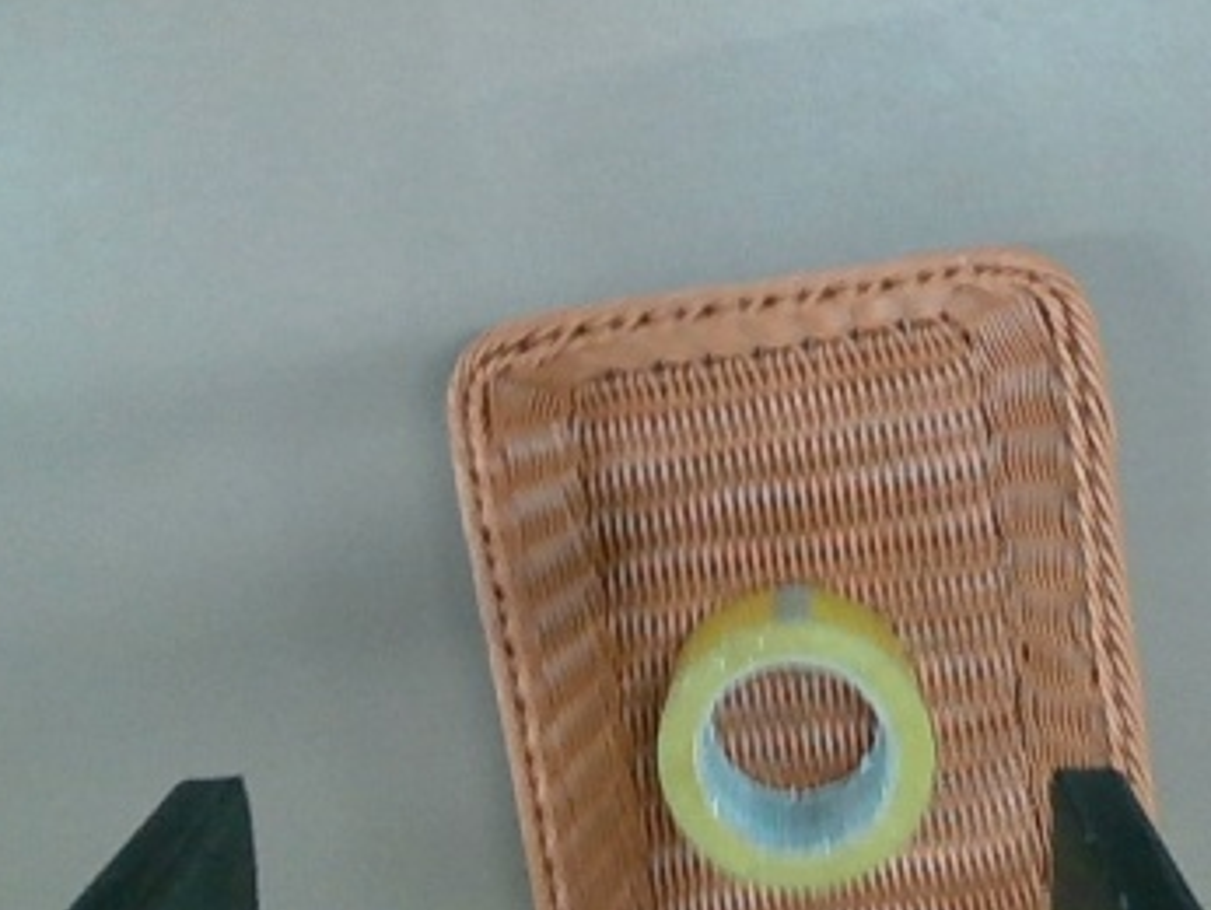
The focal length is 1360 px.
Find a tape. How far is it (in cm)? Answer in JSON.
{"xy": [806, 852], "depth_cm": 54.9}
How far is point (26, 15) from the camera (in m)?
0.552
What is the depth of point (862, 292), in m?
0.516
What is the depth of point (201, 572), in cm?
58.0
